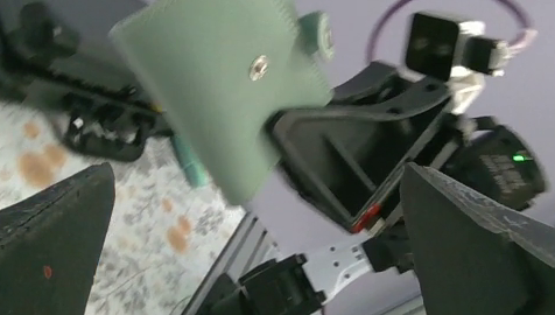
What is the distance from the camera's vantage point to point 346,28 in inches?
31.97

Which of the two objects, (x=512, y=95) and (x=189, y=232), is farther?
(x=512, y=95)

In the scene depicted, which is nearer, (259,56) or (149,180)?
(259,56)

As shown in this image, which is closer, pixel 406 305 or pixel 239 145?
pixel 239 145

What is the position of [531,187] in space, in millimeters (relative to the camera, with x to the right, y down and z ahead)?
(170, 19, 340)

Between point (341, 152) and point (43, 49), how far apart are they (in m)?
0.38

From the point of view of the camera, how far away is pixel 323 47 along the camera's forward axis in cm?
22.7

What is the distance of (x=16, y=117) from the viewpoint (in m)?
0.56

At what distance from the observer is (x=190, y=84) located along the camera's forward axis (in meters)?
0.20

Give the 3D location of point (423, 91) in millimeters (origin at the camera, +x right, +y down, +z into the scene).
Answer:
(85, -38, 289)

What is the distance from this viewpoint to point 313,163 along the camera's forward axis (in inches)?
10.13

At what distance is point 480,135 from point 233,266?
50.6 cm

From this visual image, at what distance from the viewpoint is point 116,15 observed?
0.65 meters

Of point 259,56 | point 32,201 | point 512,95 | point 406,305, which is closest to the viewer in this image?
point 32,201

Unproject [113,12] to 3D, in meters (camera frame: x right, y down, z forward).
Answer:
(-0.221, -0.196, 0.655)

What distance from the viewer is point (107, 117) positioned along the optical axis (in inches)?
25.59

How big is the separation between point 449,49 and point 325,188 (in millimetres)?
129

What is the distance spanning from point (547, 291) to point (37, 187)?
54.1 centimetres

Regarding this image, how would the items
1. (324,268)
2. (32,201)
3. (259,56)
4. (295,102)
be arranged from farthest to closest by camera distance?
(324,268)
(295,102)
(259,56)
(32,201)

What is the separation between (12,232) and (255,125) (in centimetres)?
14.5

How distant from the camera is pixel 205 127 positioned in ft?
0.71

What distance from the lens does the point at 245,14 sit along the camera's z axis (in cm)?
20.0

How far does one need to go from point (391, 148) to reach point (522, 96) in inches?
24.08
